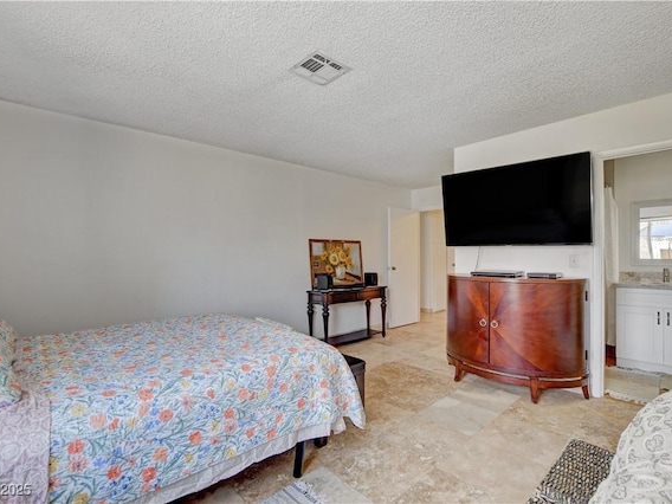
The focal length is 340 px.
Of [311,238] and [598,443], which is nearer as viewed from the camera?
[598,443]

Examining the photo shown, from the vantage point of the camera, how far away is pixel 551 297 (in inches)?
107

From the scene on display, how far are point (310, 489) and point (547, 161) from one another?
3.02 meters

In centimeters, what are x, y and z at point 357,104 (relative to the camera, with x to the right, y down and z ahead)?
(17, -114, 266)

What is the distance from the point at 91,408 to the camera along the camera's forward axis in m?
1.30

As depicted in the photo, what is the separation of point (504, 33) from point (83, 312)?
363 cm

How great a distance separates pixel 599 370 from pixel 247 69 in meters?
3.60

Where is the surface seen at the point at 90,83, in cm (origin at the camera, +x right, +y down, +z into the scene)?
(-165, -113, 235)

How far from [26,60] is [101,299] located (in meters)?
1.82

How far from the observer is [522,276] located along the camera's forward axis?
124 inches

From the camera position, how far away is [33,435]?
116 cm

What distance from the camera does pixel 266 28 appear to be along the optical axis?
69.4 inches

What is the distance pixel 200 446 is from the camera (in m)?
1.51

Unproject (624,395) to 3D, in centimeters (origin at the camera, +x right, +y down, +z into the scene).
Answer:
(242, 120, 284)

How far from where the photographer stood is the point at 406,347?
4497mm

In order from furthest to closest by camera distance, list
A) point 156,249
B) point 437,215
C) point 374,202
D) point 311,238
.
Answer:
point 437,215, point 374,202, point 311,238, point 156,249

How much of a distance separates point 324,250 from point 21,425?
12.2ft

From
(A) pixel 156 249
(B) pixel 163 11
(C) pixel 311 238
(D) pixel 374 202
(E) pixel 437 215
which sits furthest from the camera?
(E) pixel 437 215

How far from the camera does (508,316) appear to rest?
287 cm

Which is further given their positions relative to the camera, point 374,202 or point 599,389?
point 374,202

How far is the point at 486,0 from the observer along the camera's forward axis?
5.10 ft

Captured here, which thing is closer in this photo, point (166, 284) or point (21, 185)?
point (21, 185)

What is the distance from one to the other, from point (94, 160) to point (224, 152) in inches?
47.7
